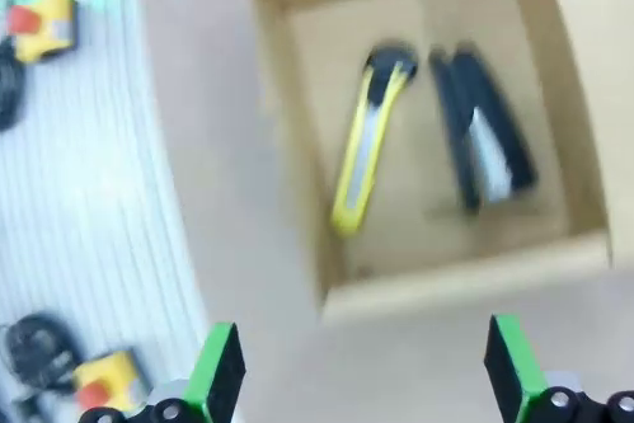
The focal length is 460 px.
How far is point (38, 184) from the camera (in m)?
0.557
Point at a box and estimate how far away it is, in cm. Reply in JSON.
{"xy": [459, 280], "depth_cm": 25.7}
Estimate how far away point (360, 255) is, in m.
0.352
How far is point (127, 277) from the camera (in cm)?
54.0
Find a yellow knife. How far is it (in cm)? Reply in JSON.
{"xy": [367, 144], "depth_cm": 34.1}
